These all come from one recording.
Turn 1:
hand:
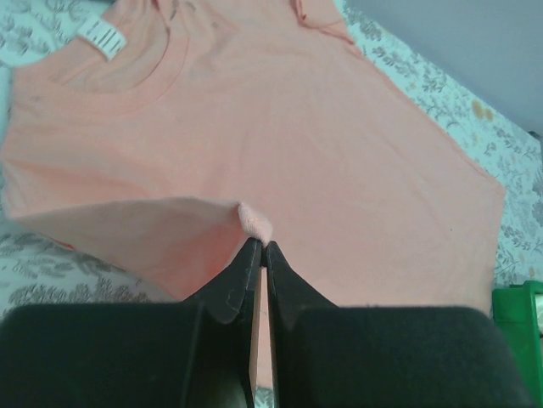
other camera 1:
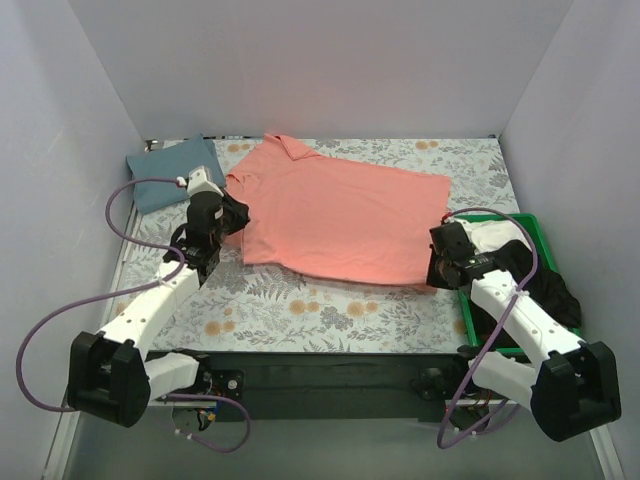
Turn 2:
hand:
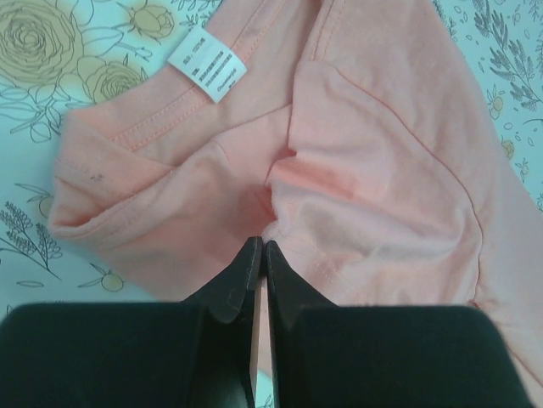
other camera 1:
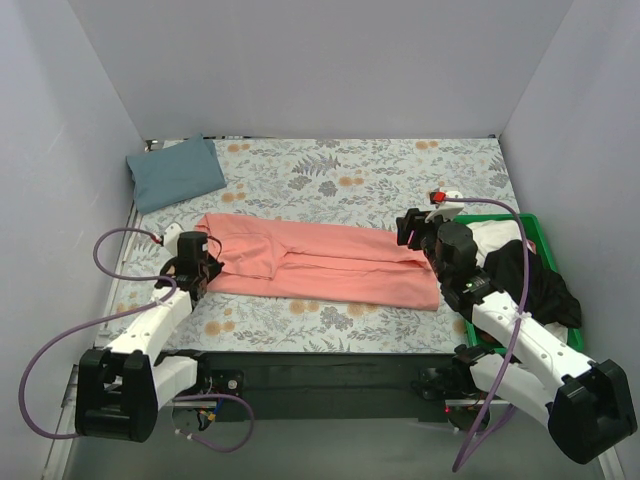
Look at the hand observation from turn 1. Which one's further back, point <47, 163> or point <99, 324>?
point <47, 163>
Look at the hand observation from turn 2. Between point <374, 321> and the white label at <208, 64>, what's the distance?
about 16.6 centimetres
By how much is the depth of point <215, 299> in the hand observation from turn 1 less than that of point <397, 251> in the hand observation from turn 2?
13.0 centimetres
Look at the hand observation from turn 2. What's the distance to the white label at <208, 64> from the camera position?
about 17.0 centimetres
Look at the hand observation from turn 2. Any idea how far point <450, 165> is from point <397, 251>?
about 6.6 centimetres
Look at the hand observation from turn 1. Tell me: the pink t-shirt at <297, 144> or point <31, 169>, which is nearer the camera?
point <31, 169>
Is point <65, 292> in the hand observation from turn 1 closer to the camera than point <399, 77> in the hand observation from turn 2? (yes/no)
no
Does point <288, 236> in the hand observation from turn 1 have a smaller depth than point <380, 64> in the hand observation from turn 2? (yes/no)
no
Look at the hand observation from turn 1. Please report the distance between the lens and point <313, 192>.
about 38.9 centimetres
